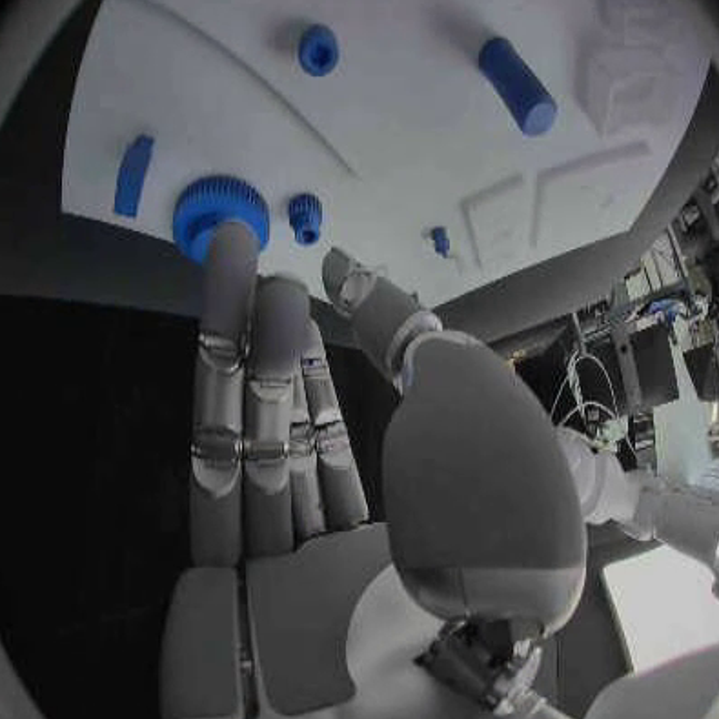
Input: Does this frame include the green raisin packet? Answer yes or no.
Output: no
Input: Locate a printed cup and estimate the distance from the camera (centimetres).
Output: not in the image
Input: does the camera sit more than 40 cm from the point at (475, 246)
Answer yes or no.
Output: no
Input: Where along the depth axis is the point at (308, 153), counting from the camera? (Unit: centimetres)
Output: 11.5
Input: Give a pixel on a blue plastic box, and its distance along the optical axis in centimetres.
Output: not visible
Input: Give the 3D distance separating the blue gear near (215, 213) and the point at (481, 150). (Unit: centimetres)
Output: 16.1
